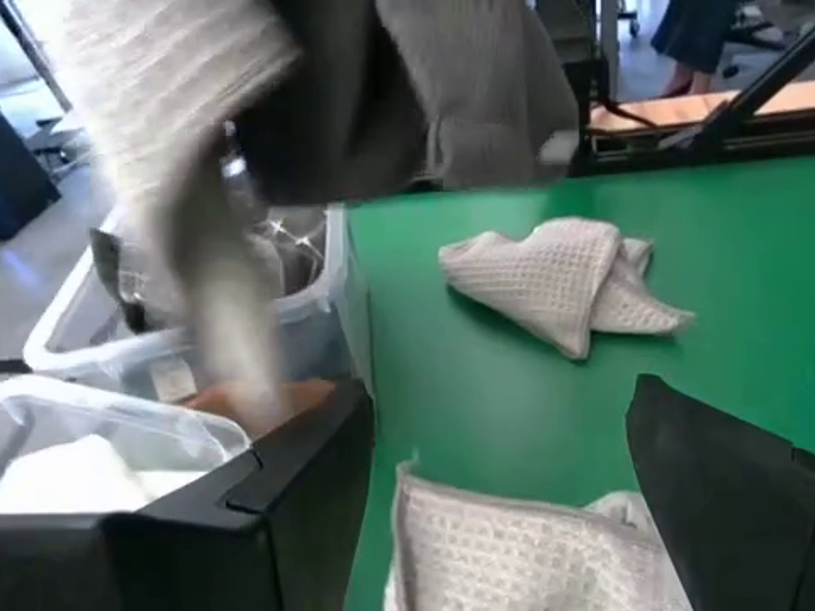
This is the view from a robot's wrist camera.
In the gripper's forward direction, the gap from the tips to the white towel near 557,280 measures 336 mm.
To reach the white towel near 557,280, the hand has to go right.
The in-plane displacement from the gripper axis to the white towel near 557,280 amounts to 78 mm to the right and 76 mm down.
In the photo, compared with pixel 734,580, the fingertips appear higher.
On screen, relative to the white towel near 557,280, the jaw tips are lower.
